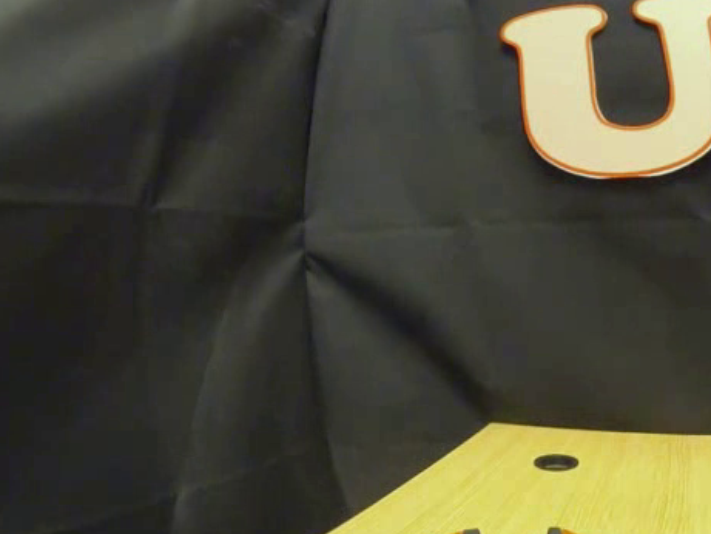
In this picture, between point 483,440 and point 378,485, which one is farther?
point 378,485

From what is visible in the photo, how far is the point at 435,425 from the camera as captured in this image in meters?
0.736

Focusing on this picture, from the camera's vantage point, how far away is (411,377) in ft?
2.448

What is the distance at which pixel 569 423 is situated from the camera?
2.045 feet

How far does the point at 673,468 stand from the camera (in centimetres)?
44.9

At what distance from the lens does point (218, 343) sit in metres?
0.629

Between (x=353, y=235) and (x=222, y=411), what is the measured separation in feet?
1.162

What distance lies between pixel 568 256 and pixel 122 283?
1.820 feet

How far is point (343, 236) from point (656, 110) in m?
0.503

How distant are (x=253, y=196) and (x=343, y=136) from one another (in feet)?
0.636

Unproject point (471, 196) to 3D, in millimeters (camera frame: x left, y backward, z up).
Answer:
(-161, -689, 116)

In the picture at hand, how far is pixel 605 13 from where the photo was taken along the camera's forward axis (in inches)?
21.94

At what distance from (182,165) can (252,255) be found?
0.179 metres

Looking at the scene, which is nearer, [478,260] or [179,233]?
[179,233]

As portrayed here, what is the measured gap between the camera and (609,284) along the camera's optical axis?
22.68 inches

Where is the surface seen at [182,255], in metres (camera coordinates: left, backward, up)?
(0.218, -0.594, 0.021)

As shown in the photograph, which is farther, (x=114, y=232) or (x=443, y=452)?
(x=443, y=452)

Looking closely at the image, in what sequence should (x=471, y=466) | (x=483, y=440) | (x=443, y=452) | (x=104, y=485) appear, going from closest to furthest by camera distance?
(x=104, y=485) < (x=471, y=466) < (x=483, y=440) < (x=443, y=452)

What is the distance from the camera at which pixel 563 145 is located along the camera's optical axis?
0.610 meters

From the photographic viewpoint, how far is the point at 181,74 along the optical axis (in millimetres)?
577

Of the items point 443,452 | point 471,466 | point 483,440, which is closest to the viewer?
point 471,466

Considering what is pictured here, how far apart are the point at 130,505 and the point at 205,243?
0.371m

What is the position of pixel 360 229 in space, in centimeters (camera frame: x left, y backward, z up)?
(-0.5, -76.9, 6.6)
